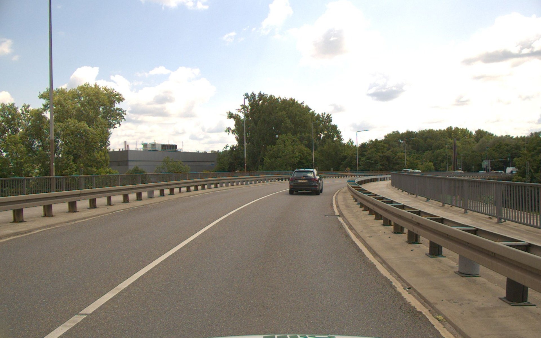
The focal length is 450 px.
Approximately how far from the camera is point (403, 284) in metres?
6.00

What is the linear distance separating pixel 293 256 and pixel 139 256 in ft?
8.68

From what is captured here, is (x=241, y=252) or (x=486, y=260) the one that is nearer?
(x=486, y=260)

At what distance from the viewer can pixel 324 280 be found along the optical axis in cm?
636

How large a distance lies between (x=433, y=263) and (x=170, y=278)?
155 inches

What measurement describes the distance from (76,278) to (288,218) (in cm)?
838

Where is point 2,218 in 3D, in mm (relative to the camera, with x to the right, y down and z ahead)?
(-7491, 1379, 12494)

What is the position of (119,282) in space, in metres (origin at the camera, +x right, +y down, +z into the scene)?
(-2.05, 1.47, 6.00)

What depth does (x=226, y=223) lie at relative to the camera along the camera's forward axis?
1241 cm

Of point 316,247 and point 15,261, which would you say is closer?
point 15,261

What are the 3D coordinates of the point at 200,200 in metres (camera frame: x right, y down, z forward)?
(-3.47, 1.51, 21.18)

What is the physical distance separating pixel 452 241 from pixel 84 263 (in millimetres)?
5540

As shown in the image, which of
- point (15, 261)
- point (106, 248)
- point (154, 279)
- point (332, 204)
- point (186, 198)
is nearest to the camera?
point (154, 279)

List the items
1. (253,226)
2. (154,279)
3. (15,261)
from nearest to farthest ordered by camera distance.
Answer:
(154,279), (15,261), (253,226)

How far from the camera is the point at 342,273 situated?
6844mm

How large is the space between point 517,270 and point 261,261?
13.3 feet

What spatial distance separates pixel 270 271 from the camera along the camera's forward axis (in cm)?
683

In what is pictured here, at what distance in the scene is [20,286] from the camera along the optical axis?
5.66m

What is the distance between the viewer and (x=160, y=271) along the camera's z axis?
21.8 ft

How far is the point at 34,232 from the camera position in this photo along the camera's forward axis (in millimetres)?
10342

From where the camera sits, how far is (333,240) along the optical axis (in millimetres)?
10050

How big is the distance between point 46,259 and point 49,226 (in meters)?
4.00

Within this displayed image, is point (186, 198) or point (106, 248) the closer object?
point (106, 248)
